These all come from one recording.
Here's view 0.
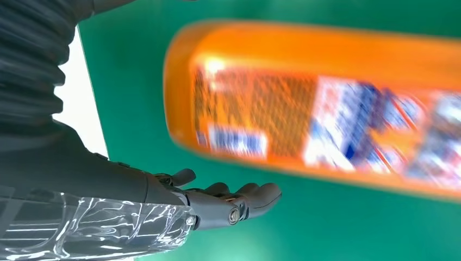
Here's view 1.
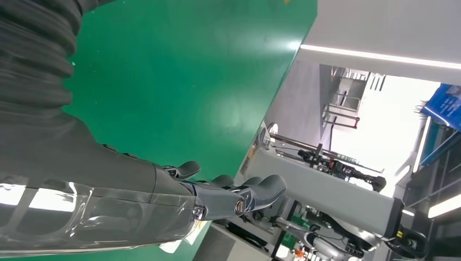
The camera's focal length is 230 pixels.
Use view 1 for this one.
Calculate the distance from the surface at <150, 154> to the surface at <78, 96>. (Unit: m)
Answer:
About 0.181 meters
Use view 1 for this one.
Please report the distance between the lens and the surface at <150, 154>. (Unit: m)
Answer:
About 0.457 meters
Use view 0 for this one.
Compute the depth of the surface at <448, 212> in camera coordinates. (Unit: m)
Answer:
About 0.189 meters
